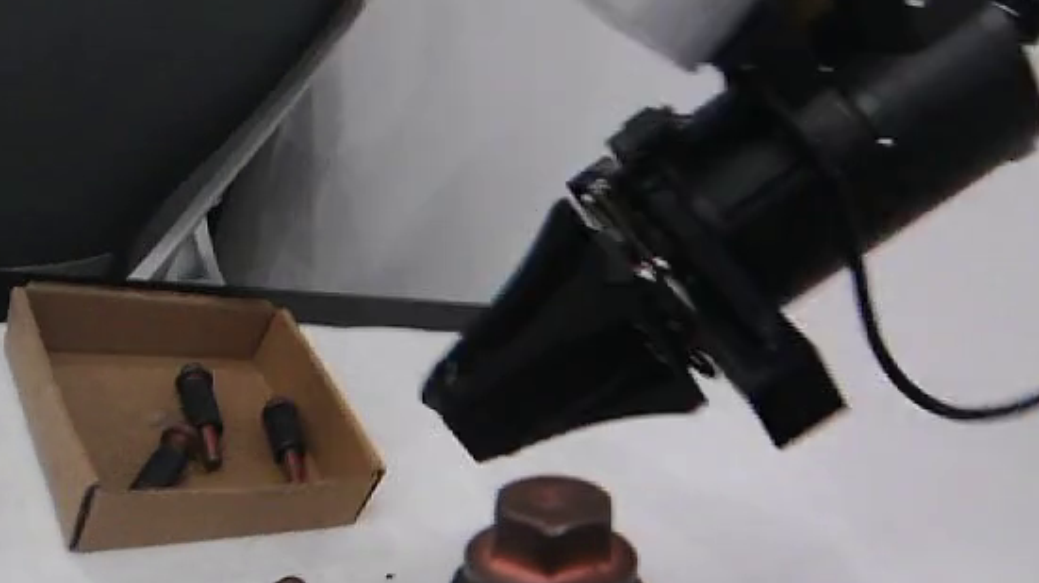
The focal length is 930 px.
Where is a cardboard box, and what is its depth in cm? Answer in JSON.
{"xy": [97, 355], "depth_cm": 54.2}
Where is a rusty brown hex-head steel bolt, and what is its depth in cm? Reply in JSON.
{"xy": [549, 549], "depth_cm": 9.8}
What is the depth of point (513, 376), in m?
0.264
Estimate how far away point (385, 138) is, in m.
1.238
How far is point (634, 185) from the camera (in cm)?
25.0
